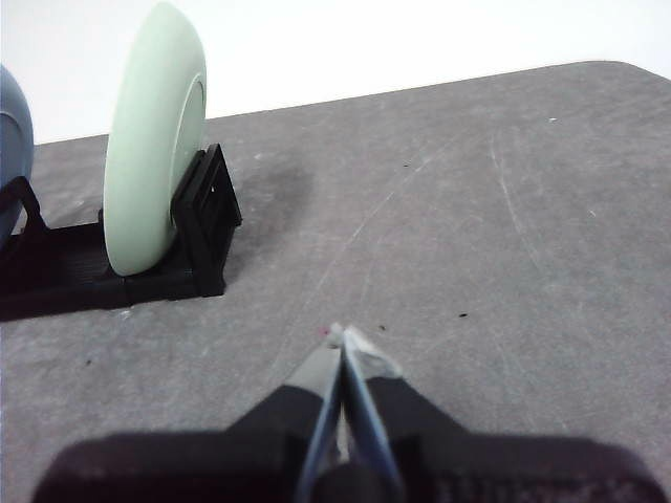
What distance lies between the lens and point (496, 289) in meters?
0.32

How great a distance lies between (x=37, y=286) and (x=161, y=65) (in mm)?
233

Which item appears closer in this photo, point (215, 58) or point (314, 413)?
point (314, 413)

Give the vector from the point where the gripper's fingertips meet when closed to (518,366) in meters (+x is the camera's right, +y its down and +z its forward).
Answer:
(0.098, 0.039, 0.132)

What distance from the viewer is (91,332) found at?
1.119 feet

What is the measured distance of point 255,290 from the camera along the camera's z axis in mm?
357

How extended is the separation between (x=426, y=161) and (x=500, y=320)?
0.828ft

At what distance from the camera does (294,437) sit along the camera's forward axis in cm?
6.4

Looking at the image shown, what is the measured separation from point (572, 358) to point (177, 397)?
0.23 meters

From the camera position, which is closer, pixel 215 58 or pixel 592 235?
pixel 592 235

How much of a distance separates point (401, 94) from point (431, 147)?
220 millimetres

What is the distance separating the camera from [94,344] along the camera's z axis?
1.083 feet

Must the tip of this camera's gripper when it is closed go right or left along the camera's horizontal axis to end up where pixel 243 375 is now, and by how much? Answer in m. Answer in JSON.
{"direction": "left", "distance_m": 0.061}

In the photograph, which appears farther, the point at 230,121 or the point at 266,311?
the point at 230,121

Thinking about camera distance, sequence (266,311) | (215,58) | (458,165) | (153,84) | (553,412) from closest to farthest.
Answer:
(553,412) → (153,84) → (266,311) → (458,165) → (215,58)

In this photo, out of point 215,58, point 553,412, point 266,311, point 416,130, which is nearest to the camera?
point 553,412

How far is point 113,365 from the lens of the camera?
0.31 meters

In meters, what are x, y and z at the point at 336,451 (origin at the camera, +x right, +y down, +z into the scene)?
(-0.003, 0.082, 0.193)

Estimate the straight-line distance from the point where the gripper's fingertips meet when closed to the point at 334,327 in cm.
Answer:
16.0

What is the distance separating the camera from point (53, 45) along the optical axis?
0.69 m

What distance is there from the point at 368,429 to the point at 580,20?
790 millimetres

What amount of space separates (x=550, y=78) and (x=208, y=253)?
1.913 ft

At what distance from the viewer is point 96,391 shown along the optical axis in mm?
292

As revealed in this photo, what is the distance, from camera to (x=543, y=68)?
2.391ft

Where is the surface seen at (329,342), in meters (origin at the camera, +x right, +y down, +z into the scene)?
(-0.004, 0.023, 0.120)

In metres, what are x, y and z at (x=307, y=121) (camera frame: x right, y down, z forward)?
(-0.052, -0.184, 0.673)

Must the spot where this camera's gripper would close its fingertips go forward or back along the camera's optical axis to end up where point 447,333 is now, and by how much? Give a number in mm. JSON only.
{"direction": "forward", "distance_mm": 160}
